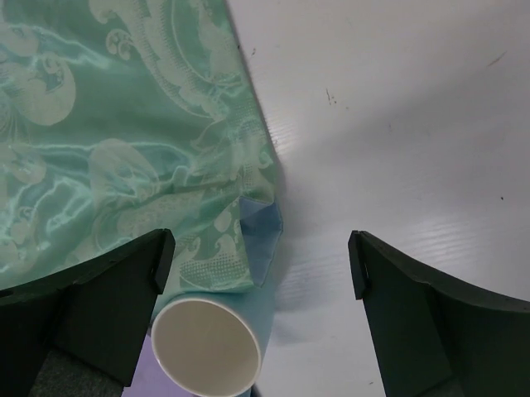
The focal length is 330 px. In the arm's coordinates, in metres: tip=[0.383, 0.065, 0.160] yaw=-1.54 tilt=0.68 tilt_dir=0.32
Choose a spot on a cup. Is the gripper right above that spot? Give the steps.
Cup: pixel (209, 337)
Spot straight below the gripper: (303, 182)
Offset right in the picture ≈ -0.065 m
Offset up in the picture ≈ -0.118 m
Picture right, in the arm's axes = (cos(yaw), sin(yaw)) = (cos(-1.54), sin(-1.54)) = (0.031, -1.000)
Picture up, in the arm's axes = (-sin(yaw), cos(yaw)) = (1.000, 0.031)
Move = offset right · picture right + offset up · picture up = -0.065 · (0.031, -1.000) + (-0.118) · (1.000, 0.031) = (-0.120, 0.061) m
Goal = tip + move = (0.383, 0.065) + (-0.120, 0.061) = (0.263, 0.126) m
Distance to move = √((-0.120)² + 0.061²) = 0.135 m
Lined up (within 0.02 m)? 0.135 ≥ 0.02, so no
